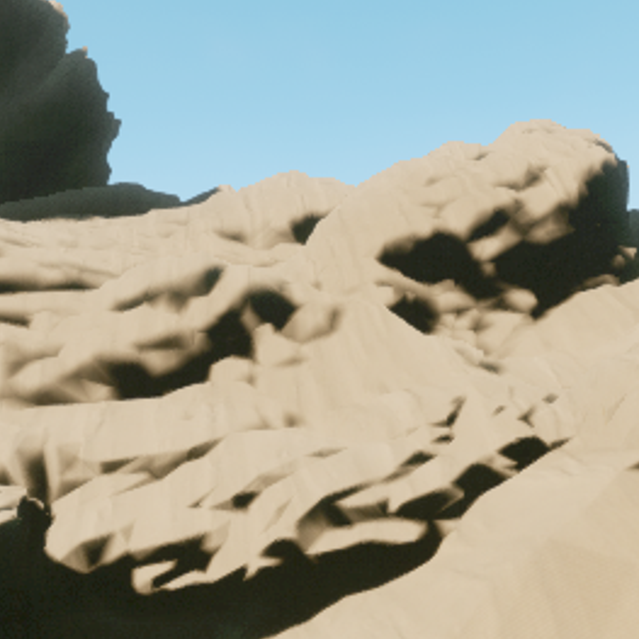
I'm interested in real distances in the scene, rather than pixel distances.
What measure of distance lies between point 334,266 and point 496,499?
546 inches

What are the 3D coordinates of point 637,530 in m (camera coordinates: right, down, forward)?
(5.92, 3.77, 14.71)

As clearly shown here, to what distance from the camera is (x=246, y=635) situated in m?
19.5

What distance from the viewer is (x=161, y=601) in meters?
19.7

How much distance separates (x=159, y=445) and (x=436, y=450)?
7.41 metres

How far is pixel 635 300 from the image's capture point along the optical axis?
29.1 metres

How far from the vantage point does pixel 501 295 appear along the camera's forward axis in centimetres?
3030

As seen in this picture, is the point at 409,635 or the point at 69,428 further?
the point at 69,428

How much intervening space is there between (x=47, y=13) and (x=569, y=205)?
4880 centimetres

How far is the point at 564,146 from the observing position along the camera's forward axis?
3550cm

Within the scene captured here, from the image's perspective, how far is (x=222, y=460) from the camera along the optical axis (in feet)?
68.7

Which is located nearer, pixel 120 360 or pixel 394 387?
pixel 394 387

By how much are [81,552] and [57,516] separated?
234 centimetres

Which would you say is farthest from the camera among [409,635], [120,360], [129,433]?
[120,360]

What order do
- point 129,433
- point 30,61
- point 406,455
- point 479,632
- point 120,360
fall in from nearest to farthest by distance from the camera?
point 479,632, point 406,455, point 129,433, point 120,360, point 30,61

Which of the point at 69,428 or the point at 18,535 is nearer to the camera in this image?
the point at 18,535

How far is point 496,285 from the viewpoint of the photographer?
3056 centimetres

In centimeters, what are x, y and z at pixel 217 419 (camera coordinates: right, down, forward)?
(-269, 253, 2280)

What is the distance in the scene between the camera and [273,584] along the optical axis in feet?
62.8

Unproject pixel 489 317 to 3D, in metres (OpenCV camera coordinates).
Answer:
(6.58, -0.24, 29.55)

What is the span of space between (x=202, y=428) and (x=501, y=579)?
10281 millimetres

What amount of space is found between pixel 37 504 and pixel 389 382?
9931mm

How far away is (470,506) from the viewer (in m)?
18.4
